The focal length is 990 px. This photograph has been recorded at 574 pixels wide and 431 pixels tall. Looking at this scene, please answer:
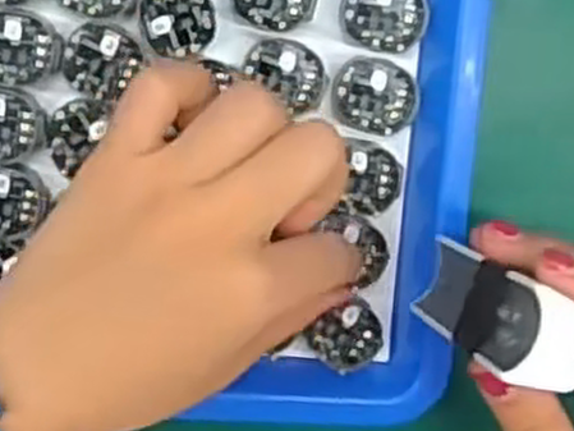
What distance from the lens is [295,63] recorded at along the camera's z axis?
0.335 meters

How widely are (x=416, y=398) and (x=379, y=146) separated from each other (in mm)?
88

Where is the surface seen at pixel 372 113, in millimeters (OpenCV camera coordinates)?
(29, -35, 342)

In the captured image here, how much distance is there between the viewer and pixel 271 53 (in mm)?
334

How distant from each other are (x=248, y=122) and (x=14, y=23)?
0.310ft

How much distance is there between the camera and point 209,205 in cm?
28.0

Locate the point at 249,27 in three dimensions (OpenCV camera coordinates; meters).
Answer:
(-0.013, -0.063, 0.332)

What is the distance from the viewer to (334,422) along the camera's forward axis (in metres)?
0.355

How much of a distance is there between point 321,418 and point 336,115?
0.349ft

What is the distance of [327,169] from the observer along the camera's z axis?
0.287 metres

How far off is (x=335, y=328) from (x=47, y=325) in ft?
0.399

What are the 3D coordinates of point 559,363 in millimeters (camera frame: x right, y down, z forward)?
(71, 39, 266)

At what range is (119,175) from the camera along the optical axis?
0.278 meters

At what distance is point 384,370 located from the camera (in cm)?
36.2

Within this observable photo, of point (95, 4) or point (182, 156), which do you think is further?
point (95, 4)

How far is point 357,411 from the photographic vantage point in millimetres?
353

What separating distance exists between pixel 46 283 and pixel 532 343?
0.431ft

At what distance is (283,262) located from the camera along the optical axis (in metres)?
0.287
